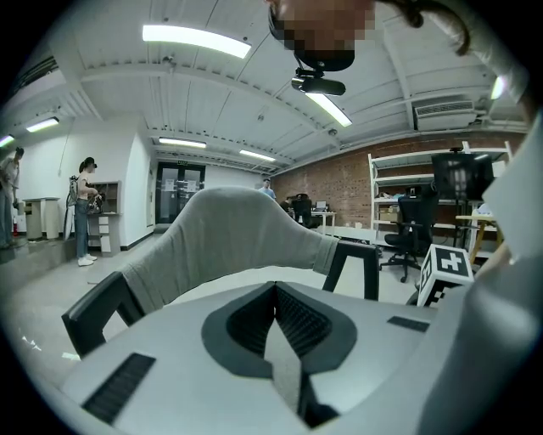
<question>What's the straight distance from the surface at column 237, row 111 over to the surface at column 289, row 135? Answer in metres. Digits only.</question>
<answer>1.58</answer>
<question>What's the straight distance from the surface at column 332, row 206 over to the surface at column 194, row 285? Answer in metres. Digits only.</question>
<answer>4.06</answer>
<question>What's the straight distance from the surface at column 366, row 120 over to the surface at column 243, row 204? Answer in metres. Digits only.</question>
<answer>3.61</answer>
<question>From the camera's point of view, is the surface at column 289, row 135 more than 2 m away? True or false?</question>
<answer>True.</answer>
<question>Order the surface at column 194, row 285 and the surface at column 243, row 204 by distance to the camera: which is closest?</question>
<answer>surface at column 194, row 285</answer>
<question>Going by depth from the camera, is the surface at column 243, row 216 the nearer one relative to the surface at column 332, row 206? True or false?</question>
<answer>True.</answer>
